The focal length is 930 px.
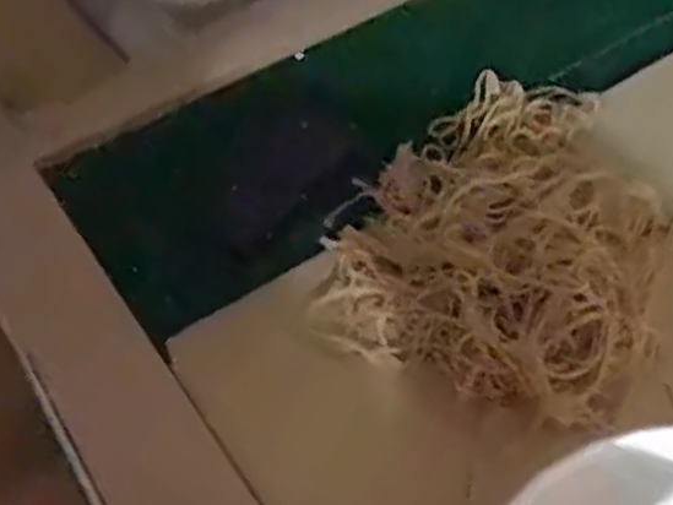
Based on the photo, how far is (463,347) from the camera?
1.452ft

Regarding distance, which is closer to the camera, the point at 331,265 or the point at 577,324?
the point at 577,324

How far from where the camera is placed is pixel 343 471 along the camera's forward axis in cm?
44.2

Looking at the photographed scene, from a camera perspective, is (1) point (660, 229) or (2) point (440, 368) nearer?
(2) point (440, 368)

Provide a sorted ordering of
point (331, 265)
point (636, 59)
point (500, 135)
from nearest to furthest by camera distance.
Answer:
1. point (331, 265)
2. point (500, 135)
3. point (636, 59)

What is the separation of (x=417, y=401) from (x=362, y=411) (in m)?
0.027

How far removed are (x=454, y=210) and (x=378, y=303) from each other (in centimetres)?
6.1

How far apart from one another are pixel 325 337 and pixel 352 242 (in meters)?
0.054

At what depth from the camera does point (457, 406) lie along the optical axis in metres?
0.437

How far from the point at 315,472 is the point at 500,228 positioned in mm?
149

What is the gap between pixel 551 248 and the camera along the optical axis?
44.8 cm

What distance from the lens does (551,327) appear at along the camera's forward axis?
433 mm

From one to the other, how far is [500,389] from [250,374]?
0.121m

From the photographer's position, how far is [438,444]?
438 mm

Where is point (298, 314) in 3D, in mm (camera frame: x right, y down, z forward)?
(-19, 31, 466)

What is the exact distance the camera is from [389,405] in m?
0.445

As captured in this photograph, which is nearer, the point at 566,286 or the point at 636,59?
the point at 566,286

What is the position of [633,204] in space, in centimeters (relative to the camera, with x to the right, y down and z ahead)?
(15.5, -2.5, 48.1)

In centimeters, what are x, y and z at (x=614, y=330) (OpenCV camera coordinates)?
(13.0, 3.7, 43.1)

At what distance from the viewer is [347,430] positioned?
445 mm

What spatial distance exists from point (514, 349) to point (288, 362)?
0.110 m

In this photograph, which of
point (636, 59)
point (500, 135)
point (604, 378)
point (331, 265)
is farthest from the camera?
point (636, 59)

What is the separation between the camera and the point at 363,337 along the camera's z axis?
1.490 ft
